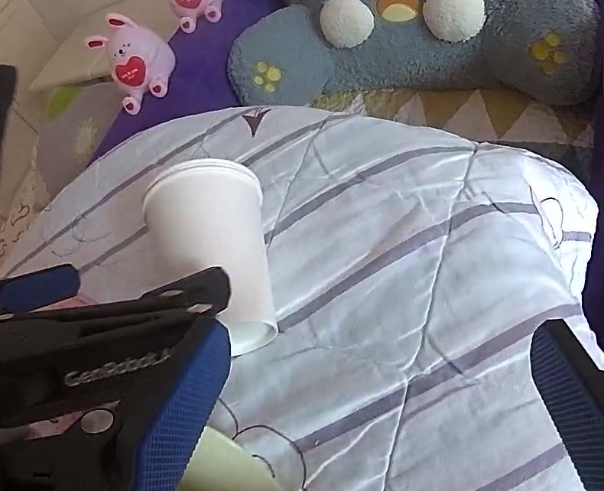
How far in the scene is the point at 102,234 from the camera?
380 mm

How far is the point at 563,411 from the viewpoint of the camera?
8.7cm

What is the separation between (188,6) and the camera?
789 mm

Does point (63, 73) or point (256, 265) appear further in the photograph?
point (63, 73)

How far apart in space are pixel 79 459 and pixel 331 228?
0.218 m

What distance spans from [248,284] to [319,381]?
0.061 meters

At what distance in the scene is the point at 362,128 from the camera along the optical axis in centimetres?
31.3

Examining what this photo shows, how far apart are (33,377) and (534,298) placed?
21.1 cm

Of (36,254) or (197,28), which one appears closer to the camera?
(36,254)

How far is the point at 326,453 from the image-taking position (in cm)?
21.6

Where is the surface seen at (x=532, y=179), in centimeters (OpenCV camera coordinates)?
(14.4, -4.0, 27.0)

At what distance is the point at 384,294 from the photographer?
0.787ft

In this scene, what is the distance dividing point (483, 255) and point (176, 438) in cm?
18.5

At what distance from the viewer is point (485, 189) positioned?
25.1 cm

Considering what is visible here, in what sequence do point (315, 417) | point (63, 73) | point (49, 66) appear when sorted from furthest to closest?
point (49, 66) > point (63, 73) > point (315, 417)

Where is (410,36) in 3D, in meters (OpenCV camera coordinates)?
(0.162, -0.325, 0.668)

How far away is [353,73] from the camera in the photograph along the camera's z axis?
0.762 m

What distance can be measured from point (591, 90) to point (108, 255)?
1.992 feet

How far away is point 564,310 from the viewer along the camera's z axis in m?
0.208

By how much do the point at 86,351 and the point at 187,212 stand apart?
13.4cm

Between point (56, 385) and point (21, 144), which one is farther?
point (21, 144)

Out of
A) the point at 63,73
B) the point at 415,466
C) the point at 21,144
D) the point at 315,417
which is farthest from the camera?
the point at 21,144

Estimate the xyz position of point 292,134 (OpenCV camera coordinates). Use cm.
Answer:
(-0.8, -7.9, 33.4)
